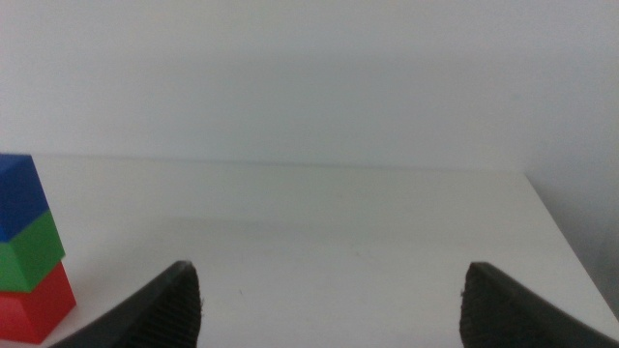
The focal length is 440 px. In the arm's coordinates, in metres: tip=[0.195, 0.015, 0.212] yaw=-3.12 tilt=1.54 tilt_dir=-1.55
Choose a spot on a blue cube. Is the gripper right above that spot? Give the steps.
Blue cube: pixel (24, 206)
Where the gripper would land: below the picture
Offset right in the picture ≈ -0.237 m
Offset up in the picture ≈ 0.217 m
Picture right, in the arm's axes = (cos(yaw), sin(yaw)) = (cos(-3.12), sin(-3.12)) = (-1.000, -0.022)
Picture up, in the arm's axes = (-sin(yaw), cos(yaw)) = (0.022, -1.000)
Move = offset right * picture right + offset up * picture up = -0.237 * (-1.000, -0.022) + 0.217 * (0.022, -1.000) = (0.242, -0.212) m
New position = tip + move = (0.195, 0.015) + (0.242, -0.212) = (0.437, -0.197) m
Distance to move = sqrt(0.242^2 + (-0.212)^2) = 0.322 m
Lined up (within 0.02 m)? 0.322 >= 0.02, so no
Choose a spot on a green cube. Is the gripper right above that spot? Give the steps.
Green cube: pixel (33, 252)
Where the gripper would land: below the picture
Offset right in the picture ≈ -0.237 m
Offset up in the picture ≈ 0.210 m
Picture right, in the arm's axes = (cos(yaw), sin(yaw)) = (cos(-3.12), sin(-3.12)) = (-1.000, -0.022)
Picture up, in the arm's axes = (-sin(yaw), cos(yaw)) = (0.022, -1.000)
Move = offset right * picture right + offset up * picture up = -0.237 * (-1.000, -0.022) + 0.210 * (0.022, -1.000) = (0.242, -0.205) m
New position = tip + move = (0.195, 0.015) + (0.242, -0.205) = (0.437, -0.190) m
Distance to move = sqrt(0.242^2 + (-0.205)^2) = 0.317 m
Lined up (within 0.02 m)? 0.317 >= 0.02, so no
